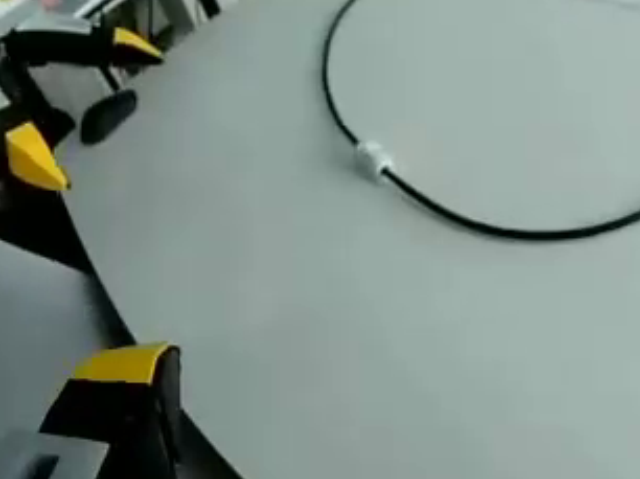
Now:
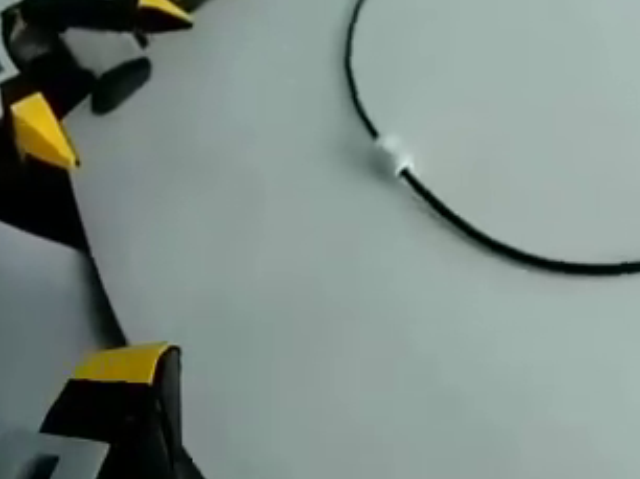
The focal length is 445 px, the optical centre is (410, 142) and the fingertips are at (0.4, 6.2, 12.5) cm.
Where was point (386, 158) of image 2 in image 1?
[367, 160]
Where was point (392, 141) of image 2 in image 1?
[371, 145]
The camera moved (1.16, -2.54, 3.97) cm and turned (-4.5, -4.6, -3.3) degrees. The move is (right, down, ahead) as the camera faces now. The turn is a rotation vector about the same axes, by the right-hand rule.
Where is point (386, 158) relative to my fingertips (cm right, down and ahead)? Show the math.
Same point in image 1: (367, 160)
Lens distortion: small
Without the rotation = (367, 160) rotated by (4.5, 4.6, 3.3) degrees = (403, 124)
Disparity in y = 124 - 158 = -34 px
Pixels from centre = 124 - 142 = -18 px
Depth = (focal length × move down - pixels from centre × move ahead) / disparity = (445 × (-2.54) - (-18) × 3.97) / (-34) = (-1130.3 - (-71.46)) / (-34) = -1058.84 / (-34) = 31.1 cm
Right of the camera = (x - centre x) × depth / focal length = (386 - 410) × 31.1 / 445 = -1.7 cm
Down from the camera = (y - centre y) × depth / focal length = (158 - 142) × 31.1 / 445 = 1.1 cm
From the fingertips = (right, down, depth) - fingertips = (-1.7, 1.1, 31.1) - (0.4, 6.2, 12.5) = (-2.1, -5.1, 18.6) cm
Would closing now pinch that exact spot? no
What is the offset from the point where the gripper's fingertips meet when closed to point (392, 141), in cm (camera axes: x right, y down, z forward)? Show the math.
Same point in image 1: (371, 145)
Lens distortion: small
Without the rotation = (371, 145) rotated by (4.5, 4.6, 3.3) degrees = (408, 109)
Disparity in y = 109 - 141 = -32 px
Pixels from centre = 109 - 142 = -33 px
Depth = (focal length × move down - pixels from centre × move ahead) / disparity = (445 × (-2.54) - (-33) × 3.97) / (-32) = (-1130.3 - (-131.01)) / (-32) = -999.29 / (-32) = 31.2 cm
Right of the camera = (x - centre x) × depth / focal length = (392 - 410) × 31.2 / 445 = -1.3 cm
Down from the camera = (y - centre y) × depth / focal length = (141 - 142) × 31.2 / 445 = -0.1 cm
From the fingertips = (right, down, depth) - fingertips = (-1.3, -0.1, 31.2) - (0.4, 6.2, 12.5) = (-1.7, -6.3, 18.7) cm
Would closing now pinch that exact spot? no
